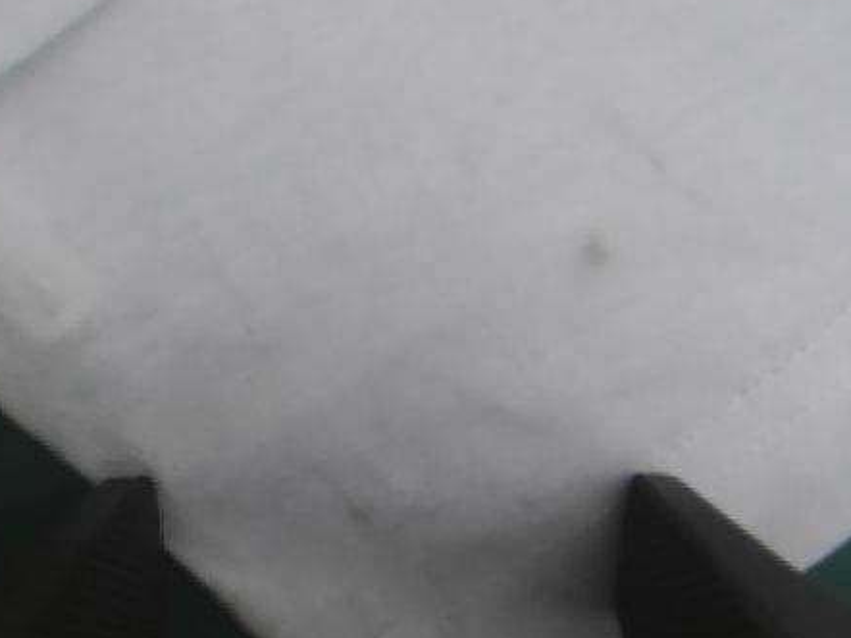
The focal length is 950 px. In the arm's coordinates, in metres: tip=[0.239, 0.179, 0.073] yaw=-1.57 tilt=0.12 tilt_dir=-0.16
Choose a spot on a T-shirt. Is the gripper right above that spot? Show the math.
T-shirt: pixel (430, 357)
Where the gripper would land: (382, 544)
Offset right in the picture ≈ 0.005 m
Offset up in the picture ≈ 0.026 m
Picture right, in the arm's axes = (cos(yaw), sin(yaw)) = (cos(-1.57), sin(-1.57)) = (0.001, -1.000)
Picture up, in the arm's axes = (-sin(yaw), cos(yaw)) = (1.000, 0.001)
Move = offset right × picture right + offset up × picture up = 0.005 × (0.001, -1.000) + 0.026 × (1.000, 0.001) = (0.026, -0.005) m
Target = tip + move = (0.239, 0.179) + (0.026, -0.005) = (0.265, 0.174) m
Distance to move = √(0.026² + (-0.005)²) = 0.026 m
Lined up (within 0.02 m)? 0.026 ≥ 0.02, so no
